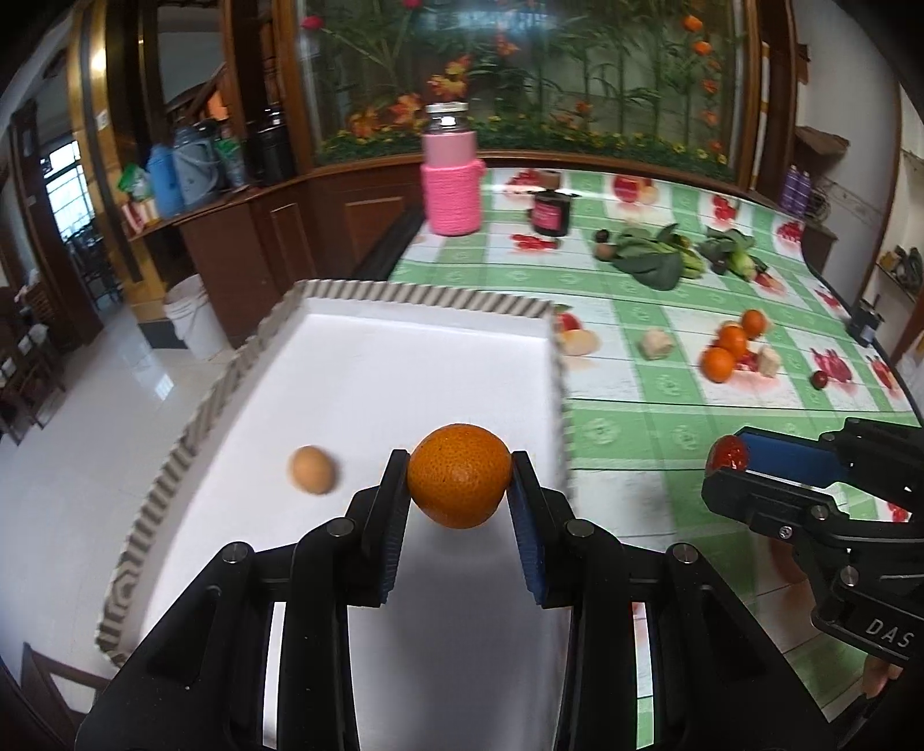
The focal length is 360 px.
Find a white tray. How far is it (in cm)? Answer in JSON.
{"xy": [405, 370], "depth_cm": 26.2}
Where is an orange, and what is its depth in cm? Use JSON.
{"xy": [459, 475], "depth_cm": 9.8}
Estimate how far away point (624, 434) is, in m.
0.223
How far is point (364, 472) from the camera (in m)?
0.202
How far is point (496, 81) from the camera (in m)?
0.917
